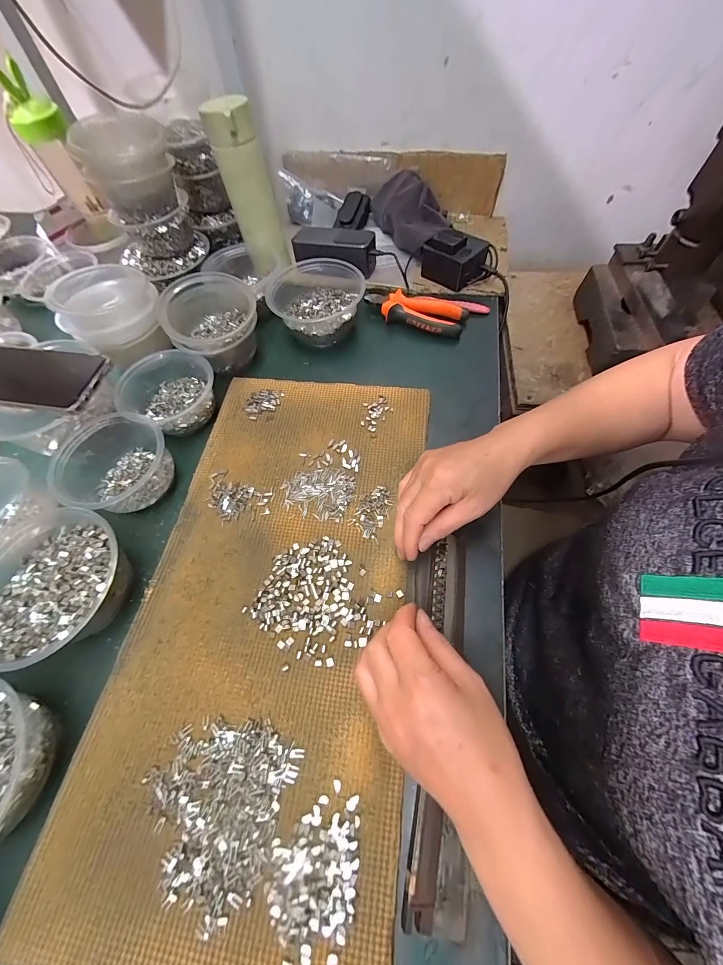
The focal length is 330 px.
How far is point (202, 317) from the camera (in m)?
0.407
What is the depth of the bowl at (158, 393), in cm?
41.9
